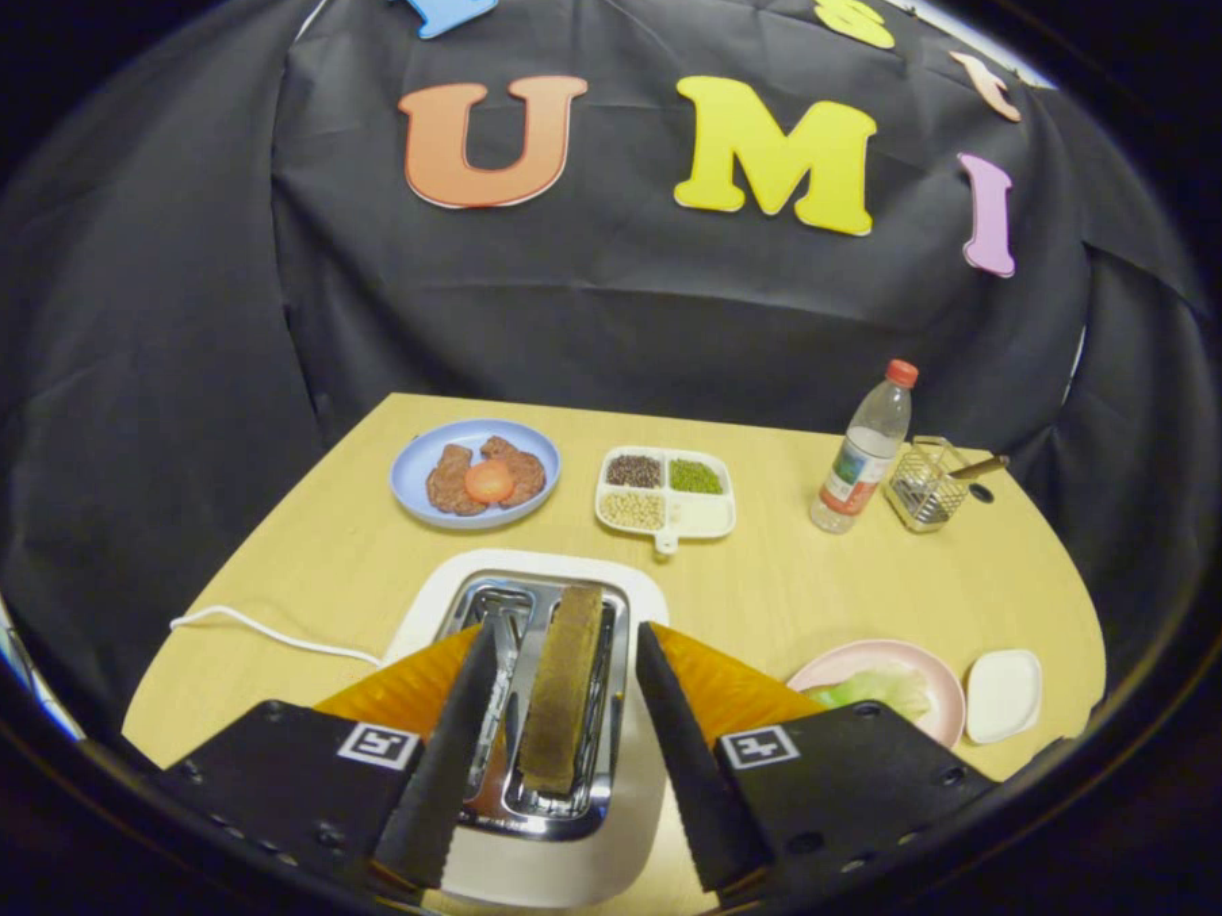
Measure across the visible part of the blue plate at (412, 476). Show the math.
Real span ≈ 20.4 cm
Edge pixels: (390, 474), (558, 474)
Apparent span = 558 - 390 = 168 px
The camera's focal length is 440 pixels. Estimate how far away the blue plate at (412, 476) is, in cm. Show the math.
Distance from the camera = focal length * real span / apparent span = 440 * 20.4 / 168 = 53.4 cm
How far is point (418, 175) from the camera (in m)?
0.555
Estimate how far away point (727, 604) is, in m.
0.377
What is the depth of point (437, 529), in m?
0.438
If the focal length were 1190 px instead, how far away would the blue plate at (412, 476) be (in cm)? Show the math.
Distance from the camera = focal length * real span / apparent span = 1190 * 20.4 / 168 = 144.5 cm
